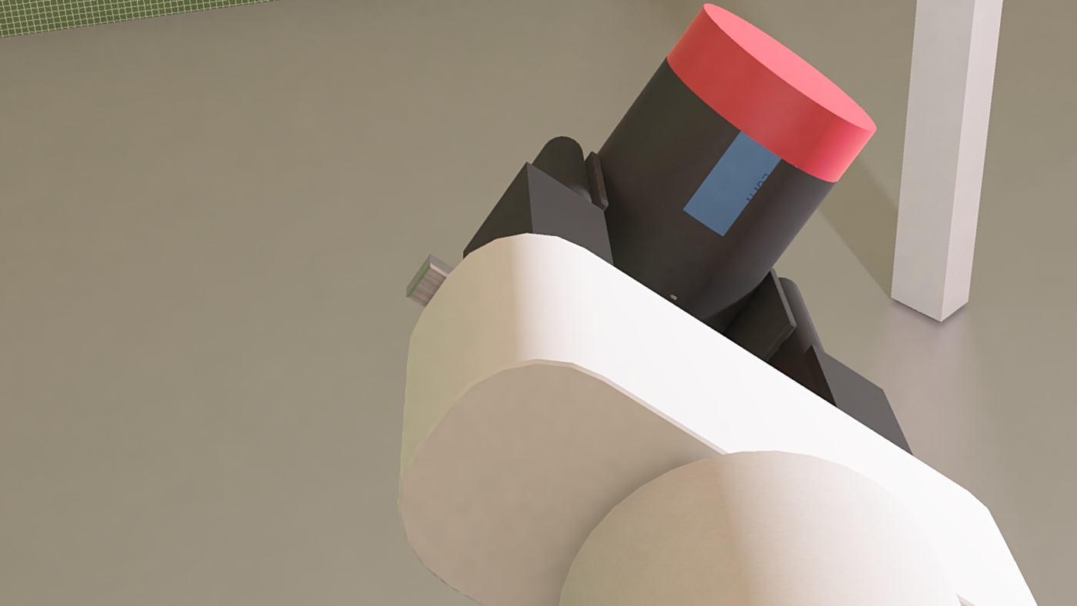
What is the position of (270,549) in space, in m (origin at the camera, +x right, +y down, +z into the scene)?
(-0.239, 0.219, 1.859)

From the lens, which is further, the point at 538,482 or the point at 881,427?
the point at 881,427

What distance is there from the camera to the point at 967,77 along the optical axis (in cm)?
192.2

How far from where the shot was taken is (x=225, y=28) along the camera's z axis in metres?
2.628

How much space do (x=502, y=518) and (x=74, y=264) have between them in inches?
76.91

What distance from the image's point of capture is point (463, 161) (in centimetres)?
236.3

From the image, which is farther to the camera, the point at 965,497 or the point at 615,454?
the point at 965,497

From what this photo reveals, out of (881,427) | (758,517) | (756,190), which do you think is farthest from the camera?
(756,190)

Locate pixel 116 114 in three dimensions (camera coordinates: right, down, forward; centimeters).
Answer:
(-49.8, -22.3, 246.8)

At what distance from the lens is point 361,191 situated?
2.320 metres

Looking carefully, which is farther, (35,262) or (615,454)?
(35,262)

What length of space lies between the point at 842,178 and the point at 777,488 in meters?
2.026

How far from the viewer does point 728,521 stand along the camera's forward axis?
0.306 meters

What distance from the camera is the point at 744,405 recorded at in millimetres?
358

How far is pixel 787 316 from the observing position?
0.479 m

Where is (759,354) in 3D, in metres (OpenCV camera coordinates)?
(0.051, 0.012, 0.481)

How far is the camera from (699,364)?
1.187 ft

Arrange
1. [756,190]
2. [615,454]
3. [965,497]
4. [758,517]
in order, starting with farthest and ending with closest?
1. [756,190]
2. [965,497]
3. [615,454]
4. [758,517]

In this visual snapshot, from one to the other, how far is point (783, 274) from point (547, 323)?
1.849m

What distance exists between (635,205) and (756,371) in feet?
0.363

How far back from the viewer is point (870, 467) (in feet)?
1.224

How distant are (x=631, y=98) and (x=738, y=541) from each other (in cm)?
218.1

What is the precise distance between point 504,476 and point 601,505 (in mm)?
16
